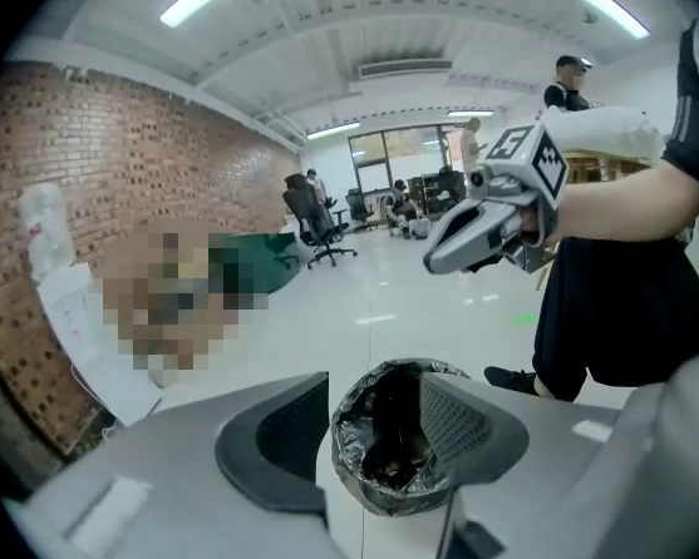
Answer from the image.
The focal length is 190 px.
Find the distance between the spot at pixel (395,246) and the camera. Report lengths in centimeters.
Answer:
258.8
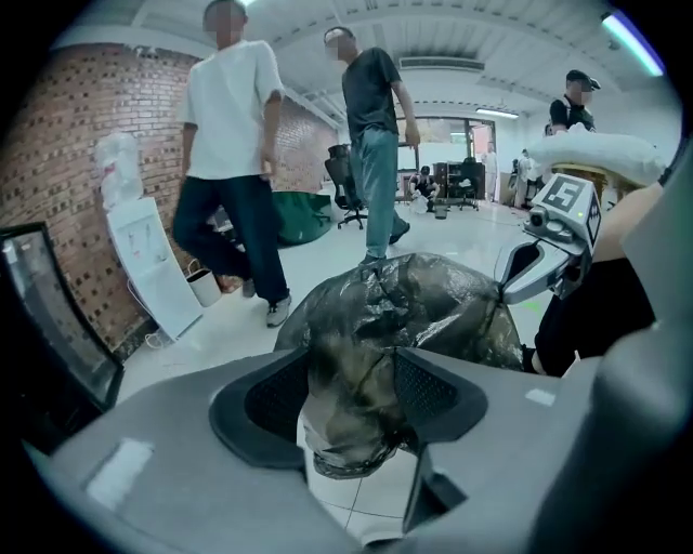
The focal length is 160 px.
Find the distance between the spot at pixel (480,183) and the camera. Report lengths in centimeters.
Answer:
285.8
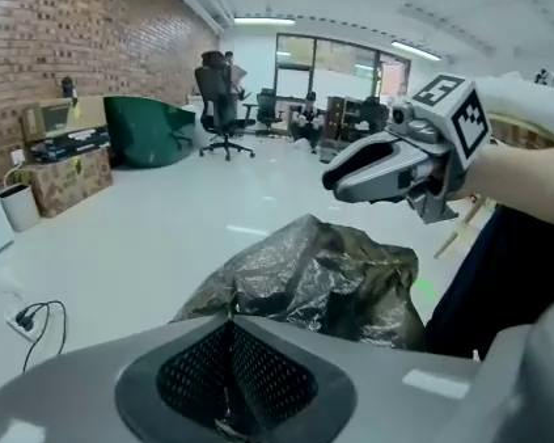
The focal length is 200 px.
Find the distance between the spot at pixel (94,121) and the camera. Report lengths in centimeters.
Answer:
92.1
